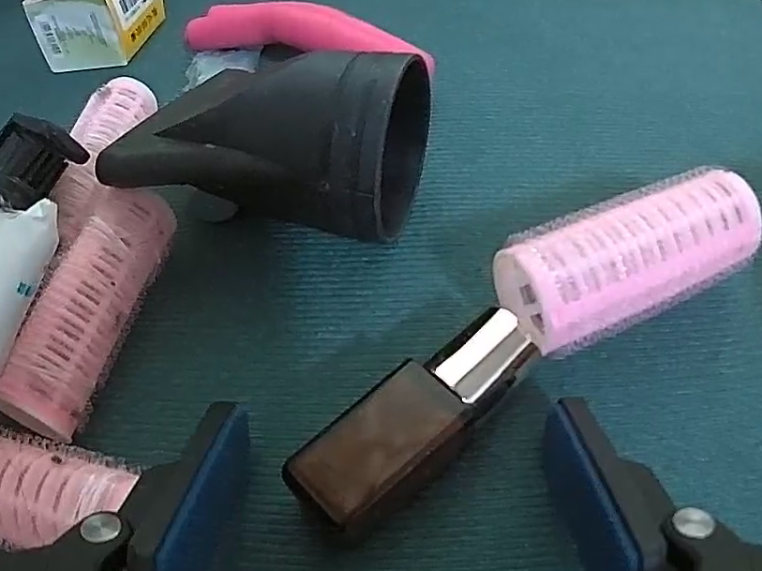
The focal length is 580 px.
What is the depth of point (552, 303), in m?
0.116
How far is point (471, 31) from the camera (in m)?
0.229
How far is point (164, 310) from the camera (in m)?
0.151
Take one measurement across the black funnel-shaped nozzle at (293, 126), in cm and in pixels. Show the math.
Actual size ~ 7.3 cm
Edges: (173, 100), (424, 155)
Apparent size = sqrt((424 - 173)**2 + (155 - 100)**2) = 257 px
